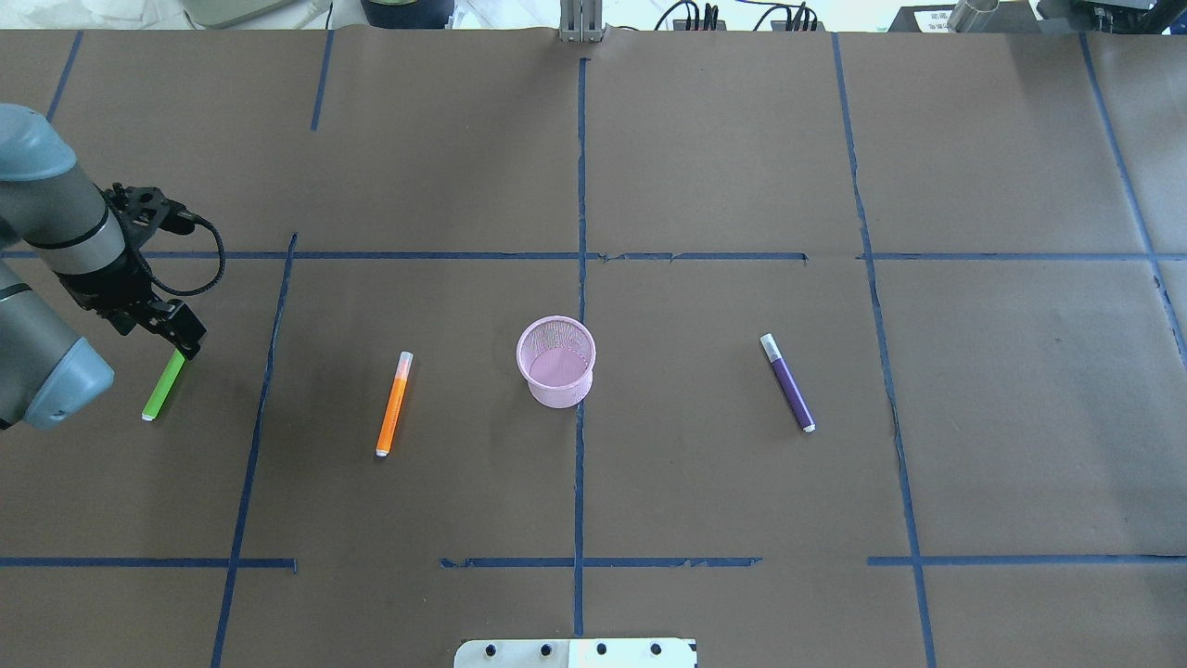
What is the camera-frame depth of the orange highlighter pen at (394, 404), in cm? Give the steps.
Physical size ≈ 13.6 cm
Edges: (380, 456), (408, 351)
Apparent size = √((408 - 380)² + (456 - 351)²) = 109 px
Focal length ≈ 650 px
Depth = focal length × physical size / apparent size = 650 × 13.6 / 109 = 81.1 cm
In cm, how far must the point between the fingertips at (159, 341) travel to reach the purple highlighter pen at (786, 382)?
78.5
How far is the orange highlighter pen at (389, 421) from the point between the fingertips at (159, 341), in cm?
30.2
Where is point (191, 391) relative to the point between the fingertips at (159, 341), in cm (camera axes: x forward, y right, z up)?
2.0, 2.6, -6.3
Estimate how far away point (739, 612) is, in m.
0.738
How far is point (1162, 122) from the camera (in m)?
0.985
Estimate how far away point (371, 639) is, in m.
0.728
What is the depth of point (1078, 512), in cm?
78.7
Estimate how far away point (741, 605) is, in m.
0.740
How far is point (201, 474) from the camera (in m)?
0.788
